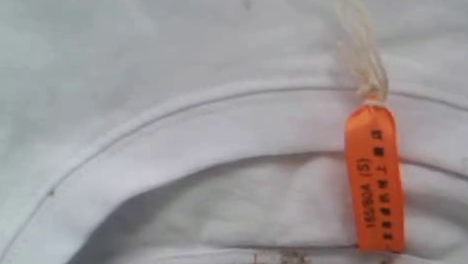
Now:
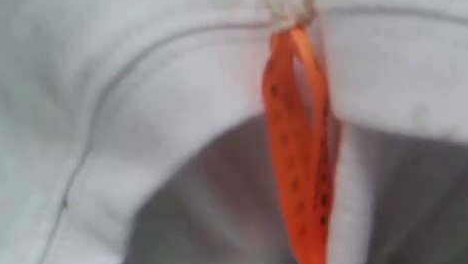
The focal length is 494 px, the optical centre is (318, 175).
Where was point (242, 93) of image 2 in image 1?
[318, 126]
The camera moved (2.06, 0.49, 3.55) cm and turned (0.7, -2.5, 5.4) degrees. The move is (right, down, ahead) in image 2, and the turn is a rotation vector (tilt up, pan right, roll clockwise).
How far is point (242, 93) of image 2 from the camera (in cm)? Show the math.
Same point in image 1: (318, 126)
Lens distortion: small
Corrected for the turn = (318, 126) rotated by (-0.7, 2.5, -5.4) degrees = (335, 131)
Parallax in x = 335 - 242 = 93 px
Pixels from centre = 335 - 318 = 17 px
Depth = (focal length · move right - pixels from centre · move ahead) / parallax = (494 · 2.06 - 17 · 3.55) / 93 = (1017.64 - 60.35) / 93 = 957.29 / 93 = 10.3 cm
